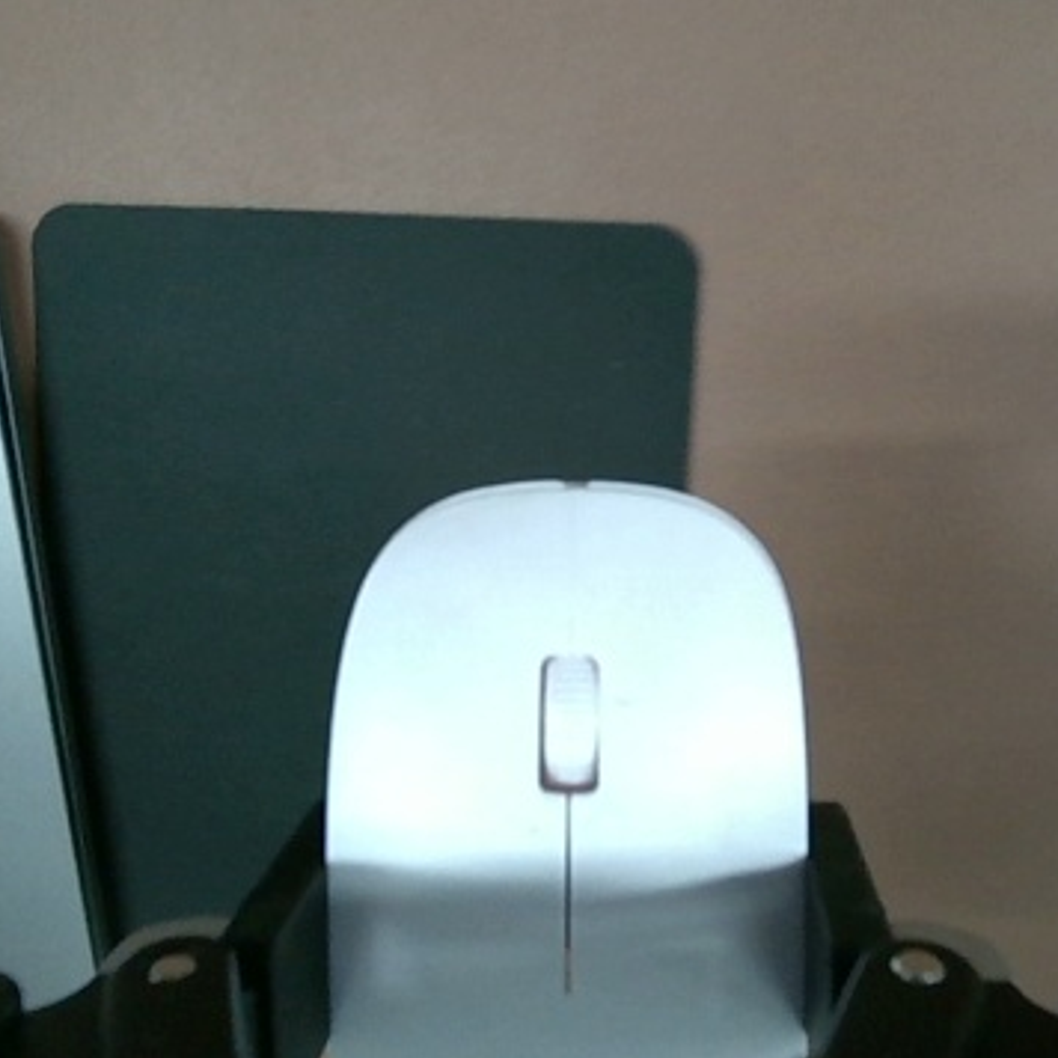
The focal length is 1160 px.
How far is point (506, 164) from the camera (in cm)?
26.6
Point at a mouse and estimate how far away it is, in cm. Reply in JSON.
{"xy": [569, 806], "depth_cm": 13.4}
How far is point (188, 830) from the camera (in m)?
0.296
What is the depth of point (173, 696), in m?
0.291
